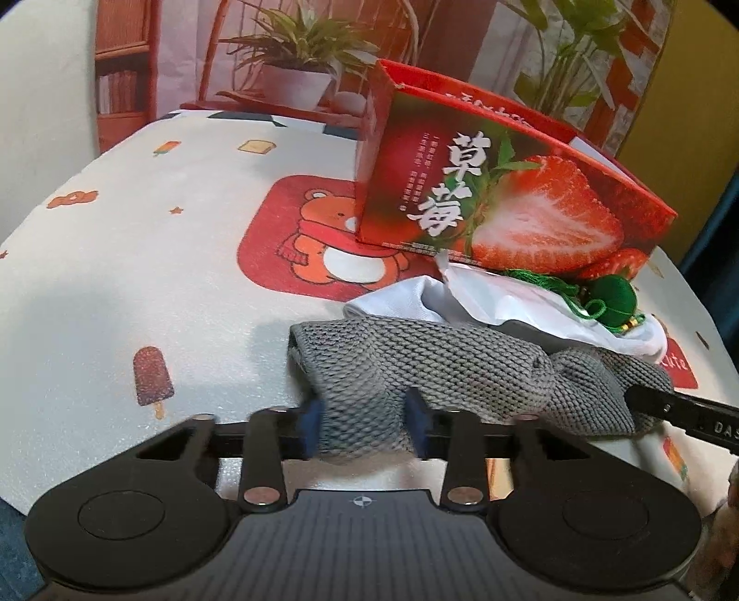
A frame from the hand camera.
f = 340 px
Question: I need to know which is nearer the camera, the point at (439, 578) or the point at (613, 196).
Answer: The point at (439, 578).

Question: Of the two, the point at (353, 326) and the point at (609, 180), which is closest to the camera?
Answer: The point at (353, 326).

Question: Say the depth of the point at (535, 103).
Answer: 52.9 centimetres.

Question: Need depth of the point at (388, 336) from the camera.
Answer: 15.6 centimetres.

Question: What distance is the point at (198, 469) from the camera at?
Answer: 6.6 centimetres.

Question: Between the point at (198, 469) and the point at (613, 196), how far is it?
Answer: 31.3 centimetres.

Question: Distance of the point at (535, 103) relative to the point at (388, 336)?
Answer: 64.7 centimetres.

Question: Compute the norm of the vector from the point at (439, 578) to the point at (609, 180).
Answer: 28.6 centimetres.

